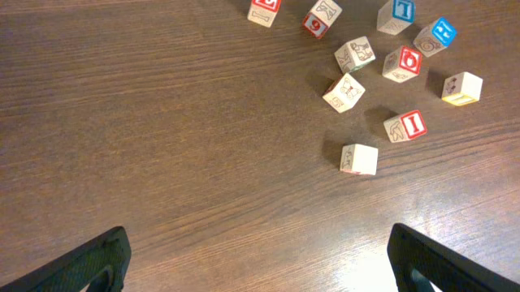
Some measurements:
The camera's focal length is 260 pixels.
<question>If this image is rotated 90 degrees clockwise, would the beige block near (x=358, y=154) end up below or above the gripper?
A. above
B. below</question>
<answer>B</answer>
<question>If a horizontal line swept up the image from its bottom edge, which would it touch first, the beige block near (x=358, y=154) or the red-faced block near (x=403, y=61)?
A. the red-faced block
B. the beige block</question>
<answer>B</answer>
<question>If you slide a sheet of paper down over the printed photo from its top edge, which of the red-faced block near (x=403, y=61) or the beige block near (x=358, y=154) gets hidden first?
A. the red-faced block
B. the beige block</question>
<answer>A</answer>
